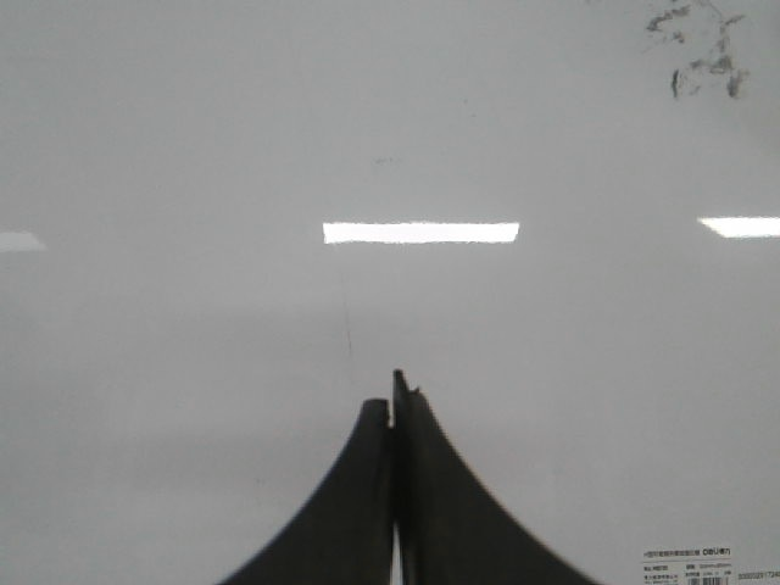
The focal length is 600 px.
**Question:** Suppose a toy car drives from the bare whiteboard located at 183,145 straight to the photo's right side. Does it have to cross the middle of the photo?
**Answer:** yes

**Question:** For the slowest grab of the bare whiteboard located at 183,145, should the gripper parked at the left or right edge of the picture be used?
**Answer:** right

